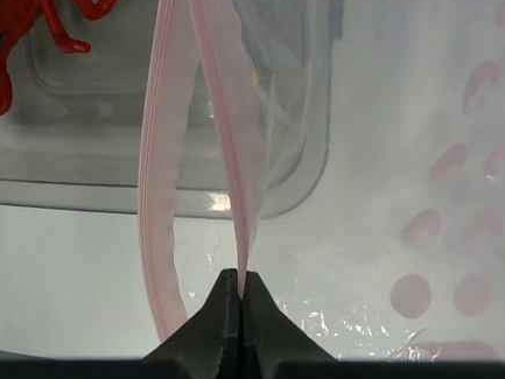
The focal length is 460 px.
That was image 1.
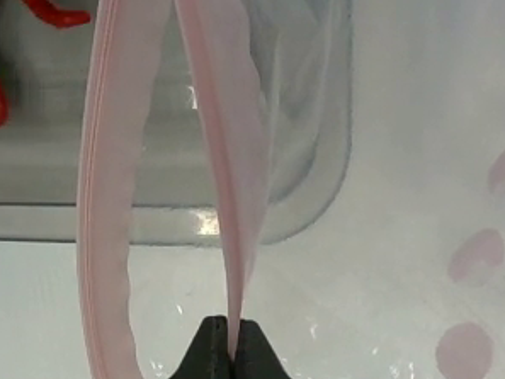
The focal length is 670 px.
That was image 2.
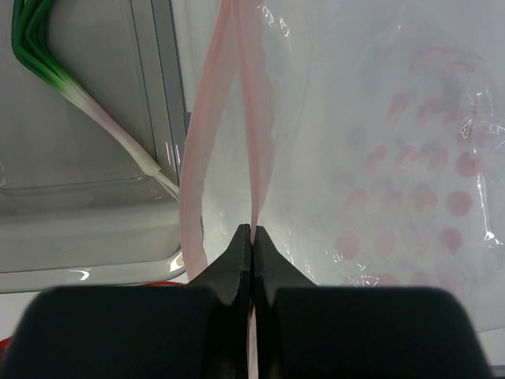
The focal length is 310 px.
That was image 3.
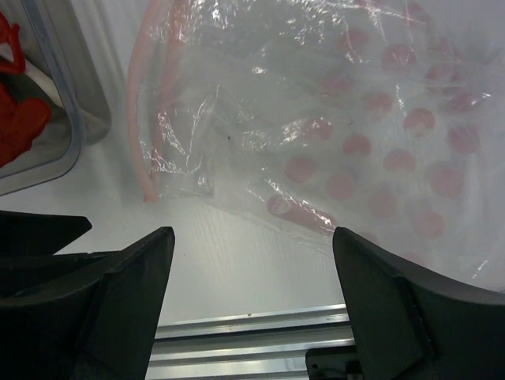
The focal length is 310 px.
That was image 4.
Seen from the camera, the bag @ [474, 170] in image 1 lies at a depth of 29.6 cm.
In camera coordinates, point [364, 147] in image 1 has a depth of 31.1 cm.
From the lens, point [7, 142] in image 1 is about 38.1 cm away.
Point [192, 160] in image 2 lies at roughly 35.2 cm from the camera.
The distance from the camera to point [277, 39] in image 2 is 32.6 cm.
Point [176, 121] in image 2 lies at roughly 35.0 cm from the camera.
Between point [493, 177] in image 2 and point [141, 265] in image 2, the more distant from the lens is point [141, 265] in image 2.
